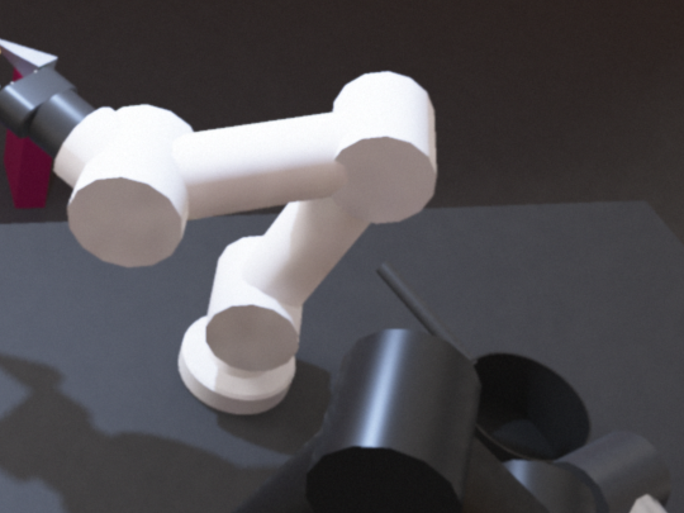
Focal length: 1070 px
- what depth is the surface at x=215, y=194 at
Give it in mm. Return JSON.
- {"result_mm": 1019}
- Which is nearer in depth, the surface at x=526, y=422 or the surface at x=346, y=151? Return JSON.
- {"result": "surface at x=346, y=151"}
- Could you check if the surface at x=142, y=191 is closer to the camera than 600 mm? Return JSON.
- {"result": false}
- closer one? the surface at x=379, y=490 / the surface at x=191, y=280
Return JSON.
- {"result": "surface at x=379, y=490"}
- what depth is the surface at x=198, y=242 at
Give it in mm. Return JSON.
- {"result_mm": 1495}
